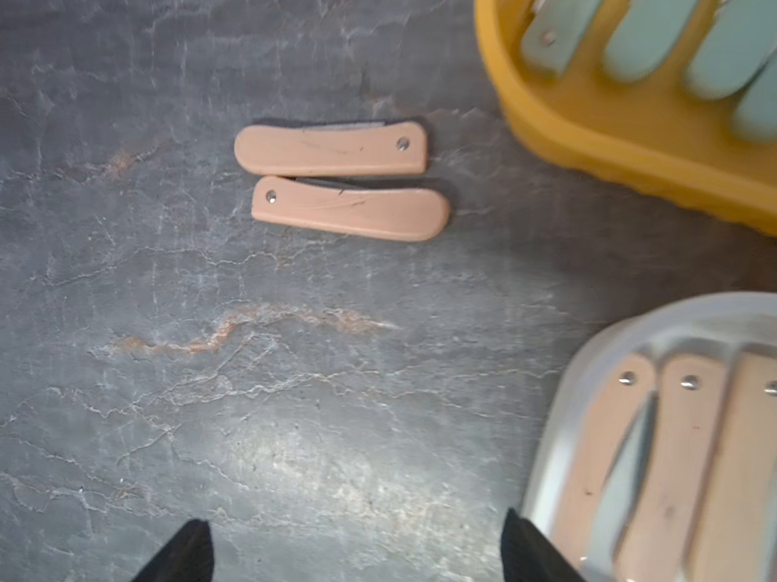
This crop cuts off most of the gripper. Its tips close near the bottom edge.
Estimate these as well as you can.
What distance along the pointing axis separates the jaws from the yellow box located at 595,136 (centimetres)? 7.0 centimetres.
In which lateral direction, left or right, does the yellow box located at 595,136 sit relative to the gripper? Right.
